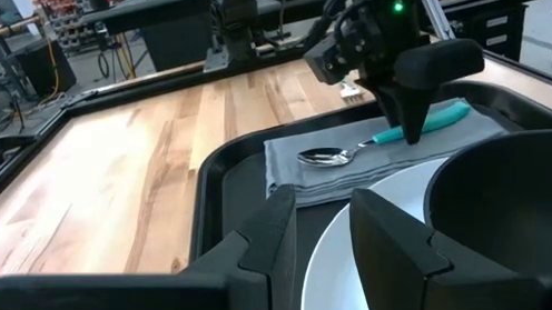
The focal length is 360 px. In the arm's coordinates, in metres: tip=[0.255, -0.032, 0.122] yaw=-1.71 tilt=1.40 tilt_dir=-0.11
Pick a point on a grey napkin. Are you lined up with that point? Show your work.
Grey napkin: at (376, 151)
Where the gripper would land if it went straight down: below the image
Offset right in the image ~ 0.051 m
Offset up in the image ~ 0.229 m
Image right, in the arm's axes = (cos(yaw), sin(yaw)) = (cos(-1.71), sin(-1.71)) = (-0.139, -0.990)
Image up, in the arm's axes = (-sin(yaw), cos(yaw)) = (0.990, -0.139)
Move = offset right * image right + offset up * image up = 0.051 * (-0.139, -0.990) + 0.229 * (0.990, -0.139) = (0.220, -0.082) m
Goal = tip + move = (0.255, -0.032) + (0.220, -0.082) = (0.475, -0.114) m
Distance to move = sqrt(0.220**2 + (-0.082)**2) = 0.235 m
Lined up (within 0.02 m)? 0.235 >= 0.02, so no
